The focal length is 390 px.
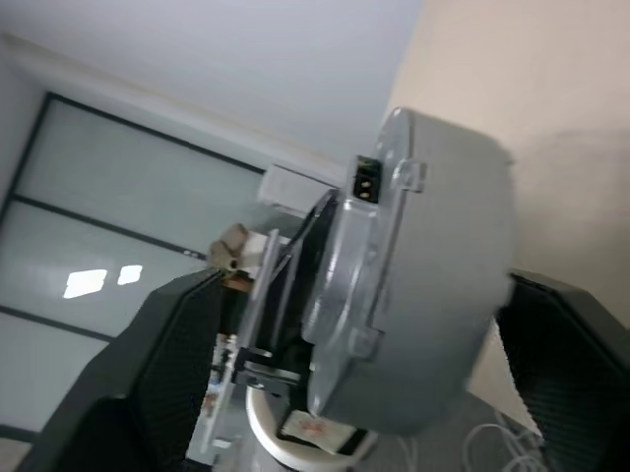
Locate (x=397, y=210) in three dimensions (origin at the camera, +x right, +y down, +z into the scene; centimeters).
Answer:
(1.7, -0.5, 7.4)

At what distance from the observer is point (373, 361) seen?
75mm

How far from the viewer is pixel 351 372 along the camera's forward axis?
76 mm

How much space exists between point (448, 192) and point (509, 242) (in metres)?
0.016

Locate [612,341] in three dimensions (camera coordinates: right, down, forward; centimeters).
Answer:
(5.0, 1.7, 6.3)

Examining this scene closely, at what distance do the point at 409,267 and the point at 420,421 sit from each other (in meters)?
0.036

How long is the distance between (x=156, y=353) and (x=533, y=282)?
0.231 feet

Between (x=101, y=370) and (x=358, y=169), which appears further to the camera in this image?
(x=358, y=169)

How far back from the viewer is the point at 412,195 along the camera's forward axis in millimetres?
75

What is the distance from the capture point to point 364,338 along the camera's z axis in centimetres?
7.3

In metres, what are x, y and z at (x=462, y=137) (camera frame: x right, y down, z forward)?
(0.034, -0.022, 0.087)

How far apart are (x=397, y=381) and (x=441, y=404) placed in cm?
1.2

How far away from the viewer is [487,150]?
0.086m

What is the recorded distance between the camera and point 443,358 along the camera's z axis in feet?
0.251

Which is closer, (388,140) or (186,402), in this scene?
(186,402)

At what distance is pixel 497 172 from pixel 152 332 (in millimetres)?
75

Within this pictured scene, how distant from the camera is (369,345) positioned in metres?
0.073

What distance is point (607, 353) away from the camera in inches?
2.42

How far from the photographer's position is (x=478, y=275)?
0.075 m

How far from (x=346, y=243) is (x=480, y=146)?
3.7cm
